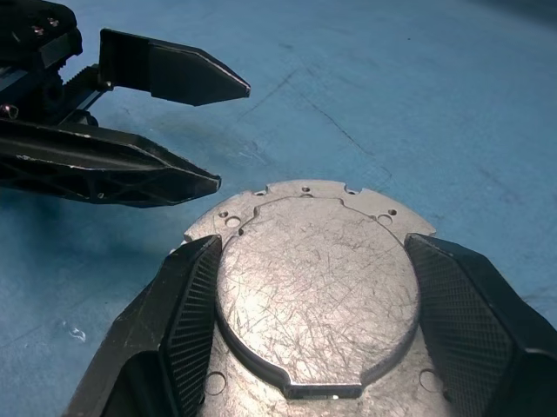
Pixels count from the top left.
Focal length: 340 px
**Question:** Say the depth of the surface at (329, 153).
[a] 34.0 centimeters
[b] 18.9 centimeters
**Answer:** [b]

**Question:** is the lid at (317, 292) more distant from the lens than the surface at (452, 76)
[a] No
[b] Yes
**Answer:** [a]

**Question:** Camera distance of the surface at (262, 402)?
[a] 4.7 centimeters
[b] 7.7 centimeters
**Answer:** [b]

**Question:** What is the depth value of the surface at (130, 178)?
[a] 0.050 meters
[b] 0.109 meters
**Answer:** [b]

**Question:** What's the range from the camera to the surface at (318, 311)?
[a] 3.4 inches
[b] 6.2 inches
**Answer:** [a]

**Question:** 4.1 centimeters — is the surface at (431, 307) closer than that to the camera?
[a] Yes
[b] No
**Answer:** [b]

